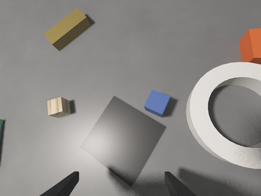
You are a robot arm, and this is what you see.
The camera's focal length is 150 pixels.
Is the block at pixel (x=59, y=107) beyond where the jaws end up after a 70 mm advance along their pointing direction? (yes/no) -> No
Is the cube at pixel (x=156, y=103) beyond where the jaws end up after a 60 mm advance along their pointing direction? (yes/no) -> No
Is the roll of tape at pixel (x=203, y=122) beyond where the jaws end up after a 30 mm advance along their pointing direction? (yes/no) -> No
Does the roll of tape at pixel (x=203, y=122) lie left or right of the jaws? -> Right
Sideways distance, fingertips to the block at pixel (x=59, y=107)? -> Left by 3.5 in
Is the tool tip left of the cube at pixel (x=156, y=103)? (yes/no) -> Yes
